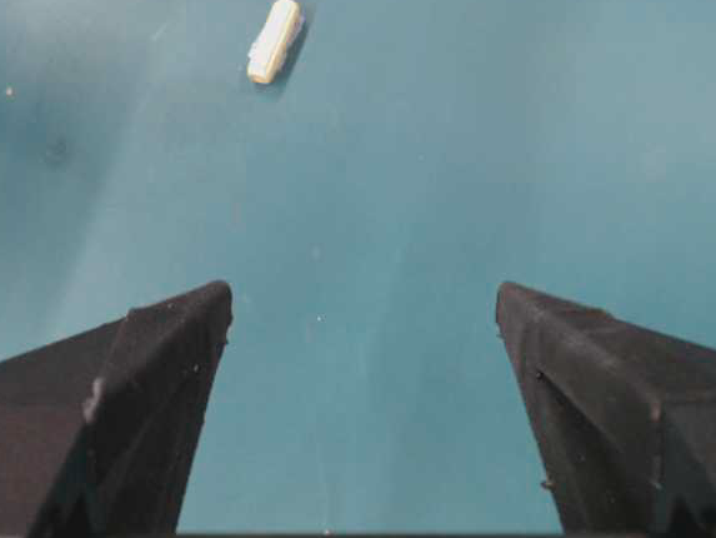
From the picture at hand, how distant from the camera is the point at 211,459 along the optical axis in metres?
0.238

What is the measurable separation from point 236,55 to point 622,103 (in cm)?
12.4

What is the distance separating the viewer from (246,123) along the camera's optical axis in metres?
0.252

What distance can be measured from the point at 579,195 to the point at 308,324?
9.4 cm

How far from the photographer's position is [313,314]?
0.809 feet

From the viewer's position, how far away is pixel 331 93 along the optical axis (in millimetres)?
256

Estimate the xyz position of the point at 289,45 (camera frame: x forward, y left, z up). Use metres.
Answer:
(0.251, 0.021, 0.069)

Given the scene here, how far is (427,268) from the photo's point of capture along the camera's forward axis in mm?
251

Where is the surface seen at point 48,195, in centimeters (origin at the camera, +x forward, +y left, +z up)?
(24.5, 9.4, 2.2)

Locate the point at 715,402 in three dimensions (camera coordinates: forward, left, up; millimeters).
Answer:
(90, -39, -15)

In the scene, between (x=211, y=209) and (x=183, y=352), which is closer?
(x=183, y=352)

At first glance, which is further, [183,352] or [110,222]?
[110,222]

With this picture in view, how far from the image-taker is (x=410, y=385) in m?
0.246

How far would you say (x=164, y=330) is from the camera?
121 mm

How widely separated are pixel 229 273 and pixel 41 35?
9.5 cm

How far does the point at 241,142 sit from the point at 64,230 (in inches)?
2.37

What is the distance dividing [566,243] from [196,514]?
0.139m

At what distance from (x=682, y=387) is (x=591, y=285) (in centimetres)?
16.4

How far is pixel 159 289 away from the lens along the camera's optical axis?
0.244m

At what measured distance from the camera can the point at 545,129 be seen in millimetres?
259
